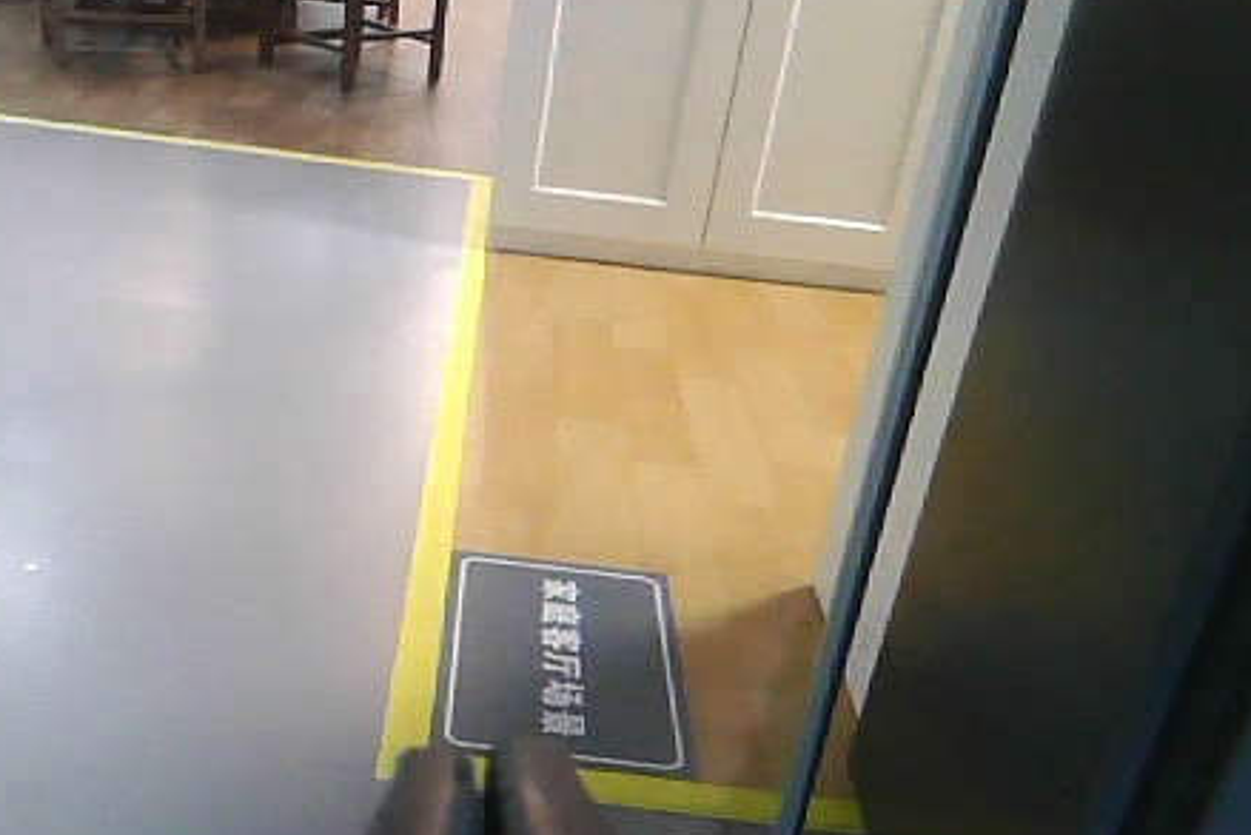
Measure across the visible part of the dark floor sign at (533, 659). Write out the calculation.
Physical size ≈ 29.8 cm
Edges: (445, 649), (683, 677)
Size in the image = sqrt((683 - 445)^2 + (677 - 649)^2) = 240 px
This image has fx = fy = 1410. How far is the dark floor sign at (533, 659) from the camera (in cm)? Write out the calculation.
Depth = focal length * physical size / size in the image = 1410 * 29.8 / 240 = 175.1 cm
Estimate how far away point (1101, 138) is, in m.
1.104
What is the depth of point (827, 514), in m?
2.059
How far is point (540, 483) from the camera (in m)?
2.190
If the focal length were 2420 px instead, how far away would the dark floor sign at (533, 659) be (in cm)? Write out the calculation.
Depth = focal length * physical size / size in the image = 2420 * 29.8 / 240 = 300.5 cm
